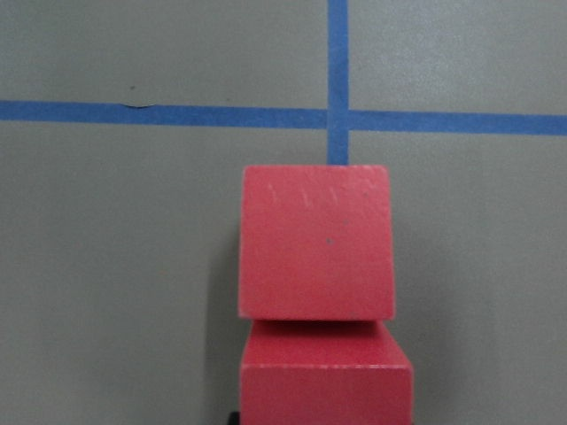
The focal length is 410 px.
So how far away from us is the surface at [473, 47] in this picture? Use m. 0.197 m
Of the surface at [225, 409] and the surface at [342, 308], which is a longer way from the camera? The surface at [225, 409]
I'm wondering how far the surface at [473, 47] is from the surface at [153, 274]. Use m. 0.185 m
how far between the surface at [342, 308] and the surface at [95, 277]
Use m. 0.117 m
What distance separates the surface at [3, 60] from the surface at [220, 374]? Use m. 0.186 m
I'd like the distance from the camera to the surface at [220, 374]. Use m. 0.175 m
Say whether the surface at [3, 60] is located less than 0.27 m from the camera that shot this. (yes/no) Yes
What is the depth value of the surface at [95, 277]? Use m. 0.184 m
